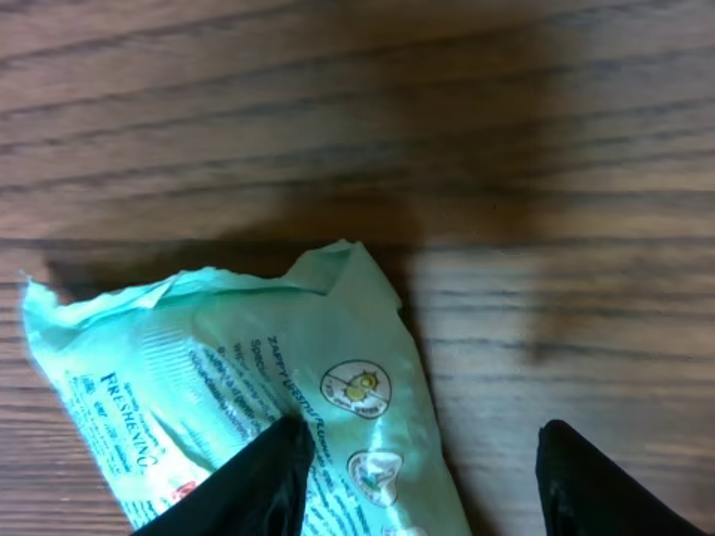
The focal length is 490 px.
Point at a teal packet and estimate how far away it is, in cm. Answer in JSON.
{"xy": [213, 350], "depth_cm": 8.9}
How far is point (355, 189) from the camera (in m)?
0.094
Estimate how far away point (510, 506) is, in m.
0.128
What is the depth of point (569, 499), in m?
0.075
